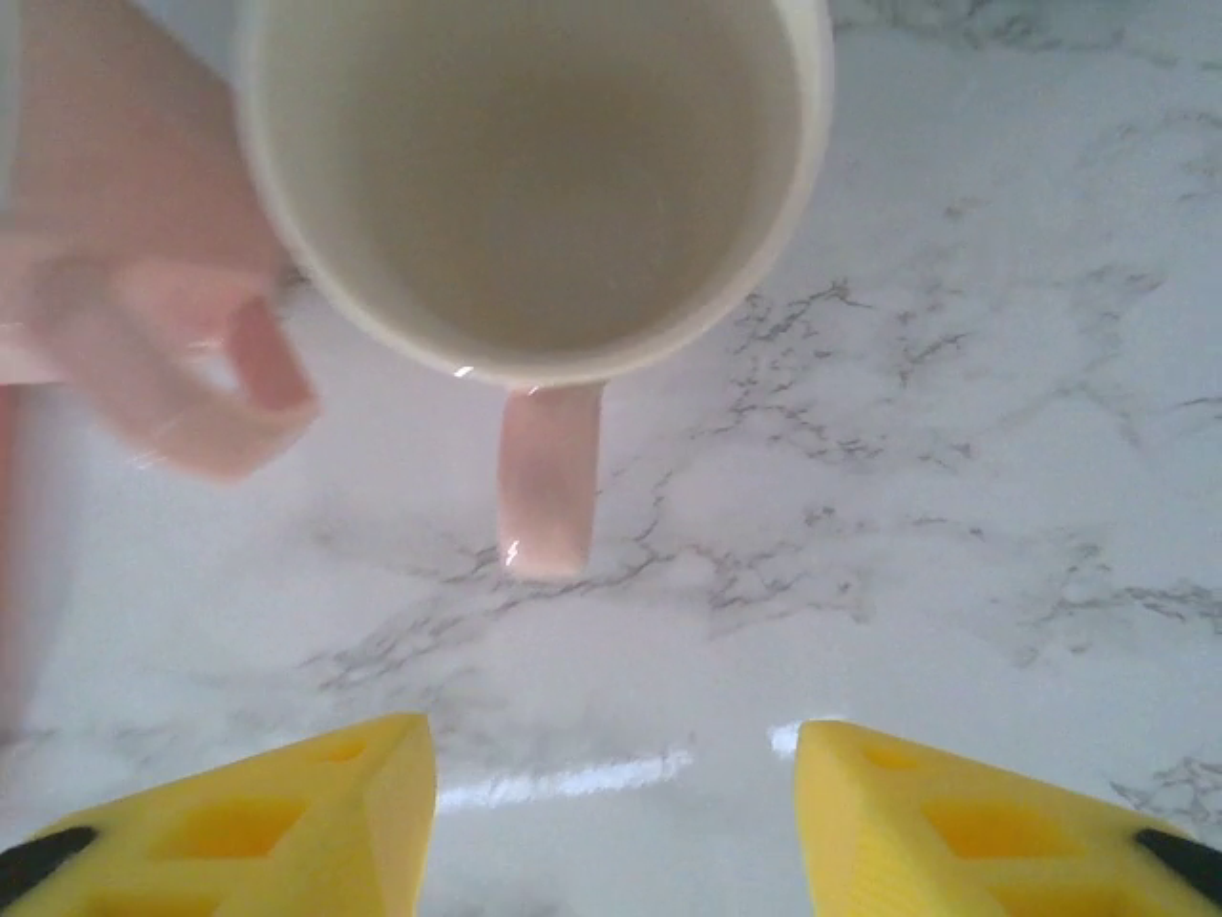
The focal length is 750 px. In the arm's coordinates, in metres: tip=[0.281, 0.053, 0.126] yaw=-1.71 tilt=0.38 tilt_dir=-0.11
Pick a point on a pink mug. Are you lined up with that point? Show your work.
Pink mug: pixel (96, 172)
Going straight down, the gripper lands at: (622, 573)
Error right in the image ≈ -0.078 m
Error up in the image ≈ 0.078 m
Image right, in the arm's axes = (cos(yaw), sin(yaw)) = (cos(-1.71), sin(-1.71)) = (-0.139, -0.990)
Image up, in the arm's axes = (-sin(yaw), cos(yaw)) = (0.990, -0.139)
Move = error right × image right + error up × image up = -0.078 × (-0.139, -0.990) + 0.078 × (0.990, -0.139) = (0.088, 0.066) m
Target = tip + move = (0.281, 0.053) + (0.088, 0.066) = (0.369, 0.119) m
Length of the move = √(0.088² + 0.066²) = 0.110 m
Lined up (within 0.02 m)? 0.110 ≥ 0.02, so no
